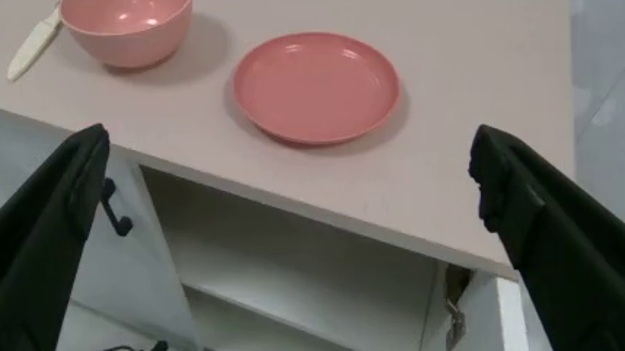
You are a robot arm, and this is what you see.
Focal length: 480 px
The surface at (388, 66) sits deeper in the scene than the surface at (598, 299), by 0.41 meters.
The vector from the surface at (388, 66) to the surface at (598, 299) has a length of 0.43 meters.
From the lens, the surface at (612, 238) is about 0.09 meters away.
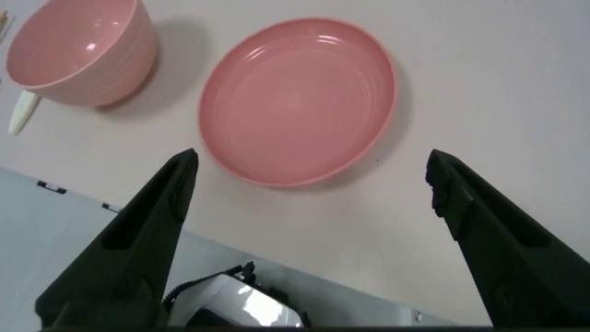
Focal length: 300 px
The vector from the surface at (234, 230) to the surface at (460, 316) has a length of 0.16 meters.
From the lens, the surface at (191, 46) is about 0.33 meters away.
